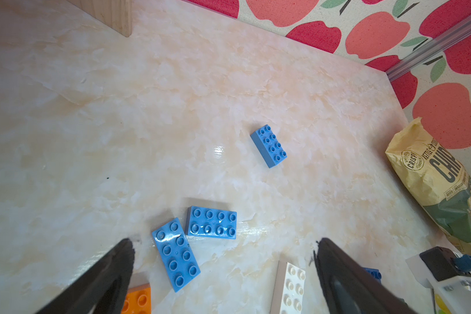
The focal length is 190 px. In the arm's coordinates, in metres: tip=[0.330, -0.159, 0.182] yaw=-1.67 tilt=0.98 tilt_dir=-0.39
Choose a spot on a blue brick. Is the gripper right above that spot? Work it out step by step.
Blue brick: pixel (170, 239)
Going straight down, the gripper lands at: (175, 242)
Error right in the picture ≈ -0.006 m
Error up in the picture ≈ 0.003 m
Picture right, in the arm's axes = (cos(yaw), sin(yaw)) = (cos(-1.67), sin(-1.67)) = (-0.099, -0.995)
Picture up, in the arm's axes = (-sin(yaw), cos(yaw)) = (0.995, -0.099)
Move = error right × picture right + error up × picture up = -0.006 × (-0.099, -0.995) + 0.003 × (0.995, -0.099) = (0.004, 0.006) m
Target = tip + move = (0.330, -0.159) + (0.004, 0.006) = (0.334, -0.153) m
Length of the move = √(0.004² + 0.006²) = 0.007 m
Lined up (within 0.02 m)? 0.007 < 0.02, so yes
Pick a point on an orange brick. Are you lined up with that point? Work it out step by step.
Orange brick: pixel (133, 301)
Going straight down, the gripper lands at: (175, 242)
Error right in the picture ≈ -0.034 m
Error up in the picture ≈ -0.048 m
Picture right, in the arm's axes = (cos(yaw), sin(yaw)) = (cos(-1.67), sin(-1.67)) = (-0.099, -0.995)
Picture up, in the arm's axes = (-sin(yaw), cos(yaw)) = (0.995, -0.099)
Move = error right × picture right + error up × picture up = -0.034 × (-0.099, -0.995) + (-0.048) × (0.995, -0.099) = (-0.044, 0.039) m
Target = tip + move = (0.330, -0.159) + (-0.044, 0.039) = (0.286, -0.120) m
Length of the move = √((-0.044)² + 0.039²) = 0.059 m
Lined up (within 0.02 m)? 0.059 ≥ 0.02, so no
